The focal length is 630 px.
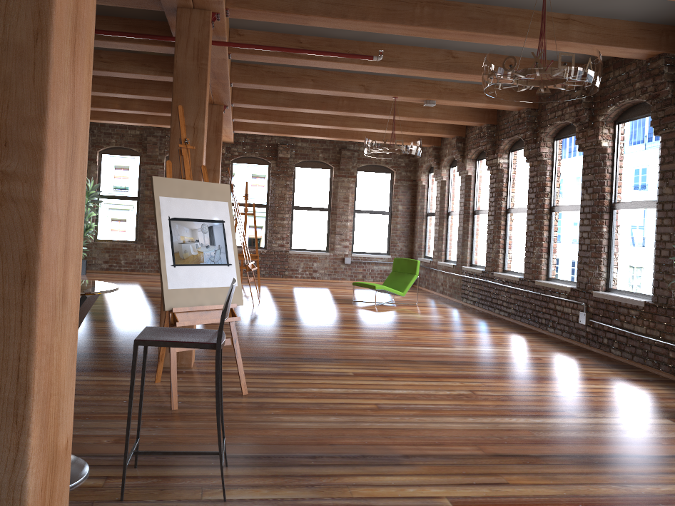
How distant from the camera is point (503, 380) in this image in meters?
5.64

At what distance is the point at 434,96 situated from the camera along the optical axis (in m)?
8.70

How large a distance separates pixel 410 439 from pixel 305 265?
435 inches

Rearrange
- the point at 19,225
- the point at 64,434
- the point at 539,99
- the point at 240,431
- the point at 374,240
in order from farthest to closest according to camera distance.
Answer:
the point at 374,240
the point at 539,99
the point at 240,431
the point at 64,434
the point at 19,225

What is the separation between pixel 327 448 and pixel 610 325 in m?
4.63

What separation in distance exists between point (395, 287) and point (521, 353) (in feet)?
14.0

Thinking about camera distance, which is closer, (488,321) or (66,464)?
(66,464)

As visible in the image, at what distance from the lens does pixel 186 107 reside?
5.35m

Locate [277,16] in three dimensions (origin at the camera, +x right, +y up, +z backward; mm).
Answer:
(-538, 2108, -5554)

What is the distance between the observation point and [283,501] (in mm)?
2953

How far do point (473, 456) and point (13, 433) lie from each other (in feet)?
9.99

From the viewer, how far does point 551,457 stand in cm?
373

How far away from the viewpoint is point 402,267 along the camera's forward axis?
11.3 metres

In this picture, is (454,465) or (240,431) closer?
(454,465)

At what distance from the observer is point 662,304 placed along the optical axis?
6.28 m

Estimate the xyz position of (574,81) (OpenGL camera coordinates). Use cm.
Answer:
(165, 120, -435)

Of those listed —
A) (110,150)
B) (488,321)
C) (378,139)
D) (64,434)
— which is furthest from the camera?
(110,150)

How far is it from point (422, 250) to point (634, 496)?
11.6 meters

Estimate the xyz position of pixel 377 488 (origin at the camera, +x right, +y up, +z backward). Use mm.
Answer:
(194, -1154, -3157)

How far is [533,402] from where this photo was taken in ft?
16.2

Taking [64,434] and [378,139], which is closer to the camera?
[64,434]

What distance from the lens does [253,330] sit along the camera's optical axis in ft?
24.9

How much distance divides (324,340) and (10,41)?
625cm
